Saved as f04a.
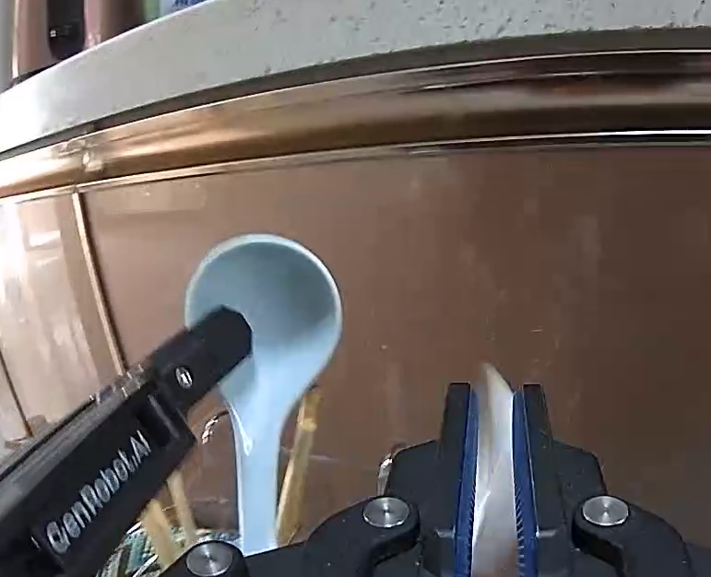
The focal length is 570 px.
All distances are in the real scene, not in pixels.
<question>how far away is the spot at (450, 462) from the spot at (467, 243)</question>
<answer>14.8 cm</answer>
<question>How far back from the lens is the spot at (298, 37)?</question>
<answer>22.7 cm</answer>
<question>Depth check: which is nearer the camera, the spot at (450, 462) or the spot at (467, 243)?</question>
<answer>The spot at (450, 462)</answer>
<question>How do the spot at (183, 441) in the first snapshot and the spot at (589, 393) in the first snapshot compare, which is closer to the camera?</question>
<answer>The spot at (183, 441) in the first snapshot</answer>
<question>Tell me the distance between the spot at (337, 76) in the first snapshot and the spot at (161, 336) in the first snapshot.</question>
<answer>21.0 cm</answer>
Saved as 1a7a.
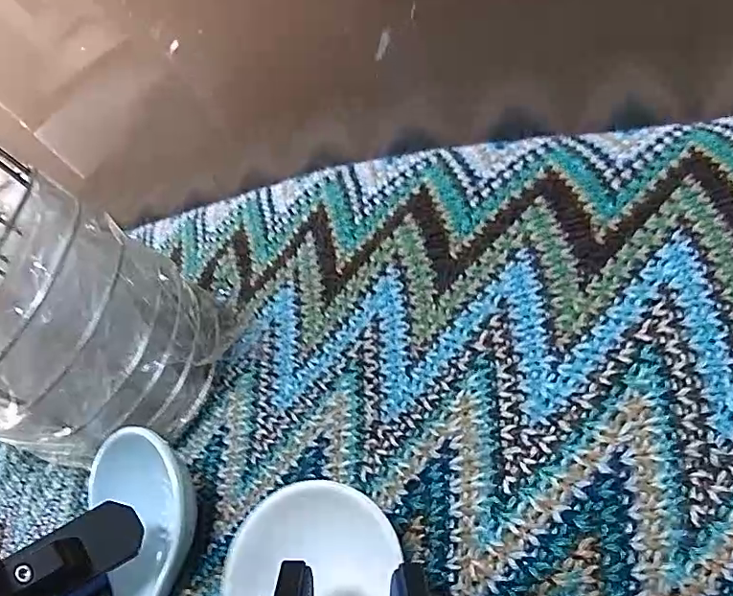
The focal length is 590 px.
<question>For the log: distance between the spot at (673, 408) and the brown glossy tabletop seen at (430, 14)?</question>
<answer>14.6 cm</answer>
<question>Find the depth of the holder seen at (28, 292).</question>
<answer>14.4 cm</answer>
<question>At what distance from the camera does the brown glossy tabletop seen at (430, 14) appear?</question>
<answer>18.6 cm</answer>
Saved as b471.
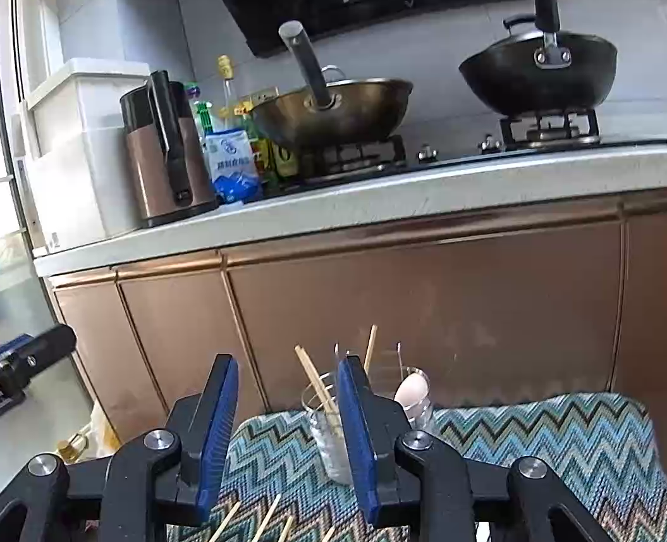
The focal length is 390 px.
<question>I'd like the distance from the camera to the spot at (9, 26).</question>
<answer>70.6 cm</answer>
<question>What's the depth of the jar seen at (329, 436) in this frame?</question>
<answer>41.8 cm</answer>
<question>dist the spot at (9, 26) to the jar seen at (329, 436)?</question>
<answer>140.4 cm</answer>
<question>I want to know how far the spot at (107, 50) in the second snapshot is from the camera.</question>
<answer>23.5 cm</answer>
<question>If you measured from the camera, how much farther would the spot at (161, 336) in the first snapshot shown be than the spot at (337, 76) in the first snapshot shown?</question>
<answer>12.5 cm</answer>
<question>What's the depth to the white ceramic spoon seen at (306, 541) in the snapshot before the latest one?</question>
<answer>13.8 cm</answer>
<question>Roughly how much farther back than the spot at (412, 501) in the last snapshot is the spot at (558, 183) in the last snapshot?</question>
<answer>33.4 cm</answer>
